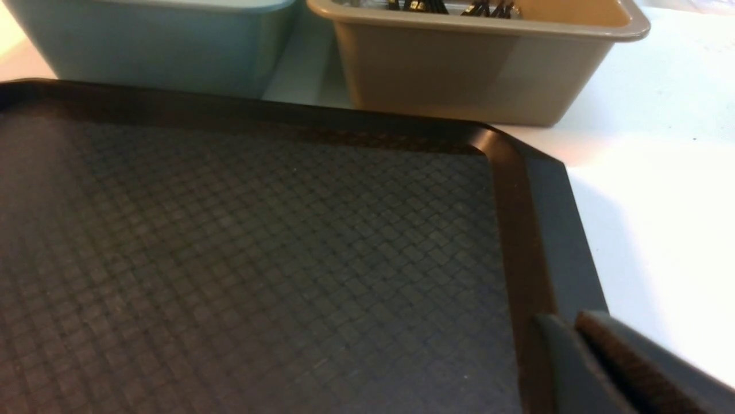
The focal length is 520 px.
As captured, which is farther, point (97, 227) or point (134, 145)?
point (134, 145)

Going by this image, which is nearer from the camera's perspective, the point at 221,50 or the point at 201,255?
the point at 201,255

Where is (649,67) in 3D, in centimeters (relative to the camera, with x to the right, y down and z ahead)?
(26.3, -14.4, 50.7)

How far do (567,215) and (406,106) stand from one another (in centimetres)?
16.3

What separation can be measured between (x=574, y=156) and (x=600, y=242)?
0.300 feet

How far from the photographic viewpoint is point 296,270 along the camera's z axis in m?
0.29

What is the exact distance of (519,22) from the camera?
1.106ft

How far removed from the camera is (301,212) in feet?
1.05

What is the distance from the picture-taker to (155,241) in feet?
0.97

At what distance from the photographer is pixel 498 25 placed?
13.10 inches

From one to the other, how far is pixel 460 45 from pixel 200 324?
23.8 centimetres

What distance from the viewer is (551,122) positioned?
1.354 feet

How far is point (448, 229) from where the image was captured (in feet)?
1.04

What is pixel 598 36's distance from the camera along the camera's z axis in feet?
1.09

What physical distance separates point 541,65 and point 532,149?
64mm

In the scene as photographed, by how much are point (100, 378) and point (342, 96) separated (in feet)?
0.92

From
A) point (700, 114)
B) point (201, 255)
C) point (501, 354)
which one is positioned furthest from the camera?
point (700, 114)

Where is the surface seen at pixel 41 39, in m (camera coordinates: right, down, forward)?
(-0.241, -0.126, 0.373)

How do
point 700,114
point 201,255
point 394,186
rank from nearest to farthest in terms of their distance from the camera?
point 201,255 → point 394,186 → point 700,114

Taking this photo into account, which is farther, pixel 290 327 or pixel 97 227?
pixel 97 227

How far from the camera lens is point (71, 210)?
1.014ft

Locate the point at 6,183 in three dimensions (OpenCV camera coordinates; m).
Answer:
(-0.230, -0.020, 0.323)

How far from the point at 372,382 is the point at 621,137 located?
29.7cm
